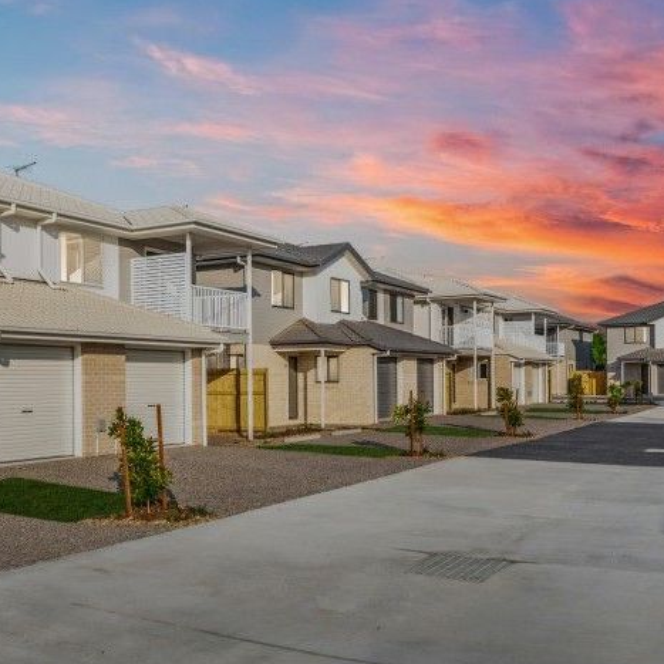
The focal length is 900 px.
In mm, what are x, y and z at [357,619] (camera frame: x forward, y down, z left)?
(7880, 2485, -219)

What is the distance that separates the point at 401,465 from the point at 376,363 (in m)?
14.4

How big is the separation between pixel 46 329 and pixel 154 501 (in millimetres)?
6269

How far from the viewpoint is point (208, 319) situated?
2549 cm

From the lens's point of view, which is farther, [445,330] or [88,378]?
[445,330]

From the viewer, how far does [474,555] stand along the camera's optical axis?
1062cm

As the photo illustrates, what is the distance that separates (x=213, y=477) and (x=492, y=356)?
3049cm

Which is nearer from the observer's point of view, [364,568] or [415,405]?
[364,568]

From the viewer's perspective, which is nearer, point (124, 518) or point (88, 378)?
point (124, 518)

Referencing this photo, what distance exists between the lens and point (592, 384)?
70.5m

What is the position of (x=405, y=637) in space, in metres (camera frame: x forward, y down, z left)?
(7.34, 2.46, -0.59)

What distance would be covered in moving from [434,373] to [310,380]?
10839mm

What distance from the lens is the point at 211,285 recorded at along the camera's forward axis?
97.6 feet

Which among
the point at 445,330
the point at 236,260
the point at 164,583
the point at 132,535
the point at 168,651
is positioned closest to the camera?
the point at 168,651

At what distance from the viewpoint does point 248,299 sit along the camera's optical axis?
2612 centimetres

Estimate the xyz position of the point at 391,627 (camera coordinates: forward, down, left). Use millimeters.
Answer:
(7623, 2472, -497)

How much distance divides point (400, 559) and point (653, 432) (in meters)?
22.6

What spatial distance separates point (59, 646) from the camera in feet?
23.3

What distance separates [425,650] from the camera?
7.02 meters

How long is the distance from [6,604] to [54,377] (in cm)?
1183

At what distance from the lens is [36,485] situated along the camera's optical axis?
1582cm

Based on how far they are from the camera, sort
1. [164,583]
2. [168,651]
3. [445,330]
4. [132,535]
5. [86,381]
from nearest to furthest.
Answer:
[168,651] < [164,583] < [132,535] < [86,381] < [445,330]

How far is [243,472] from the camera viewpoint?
18.2 m
